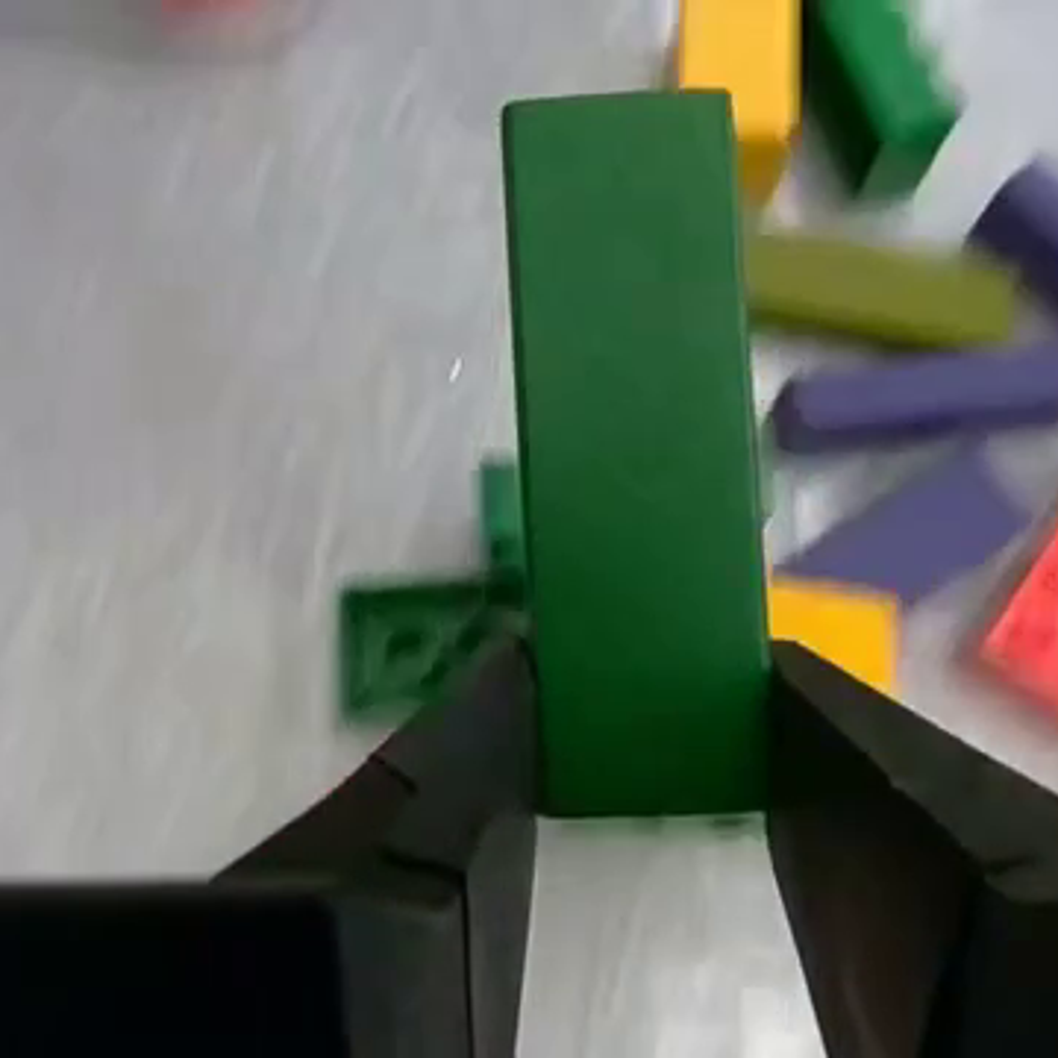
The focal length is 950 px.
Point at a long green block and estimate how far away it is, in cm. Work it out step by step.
Location: (645, 583)
Edges: (615, 95), (660, 813)
Span in the image = √((660 - 615)² + (813 - 95)²) = 719 px
True span ≈ 7.3 cm
Depth = focal length · true span / span in the image = 950 · 7.3 / 719 = 9.6 cm
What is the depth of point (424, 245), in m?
0.269
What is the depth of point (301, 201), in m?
0.275
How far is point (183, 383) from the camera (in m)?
0.258
